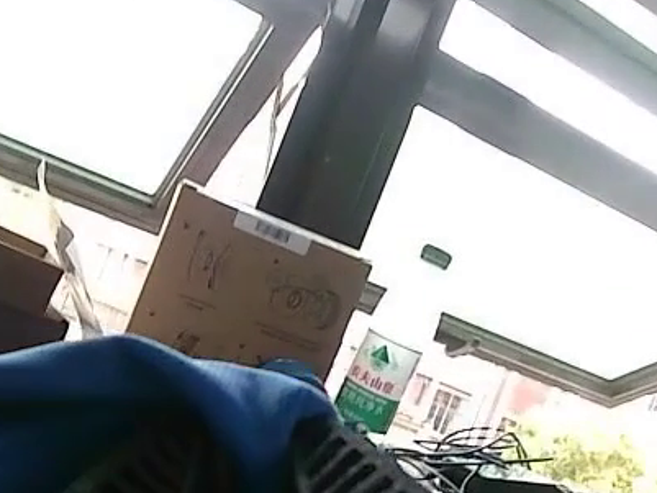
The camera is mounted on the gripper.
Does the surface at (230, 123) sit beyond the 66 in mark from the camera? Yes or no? No.
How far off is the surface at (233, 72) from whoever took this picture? The surface at (233, 72) sits about 0.761 m away.
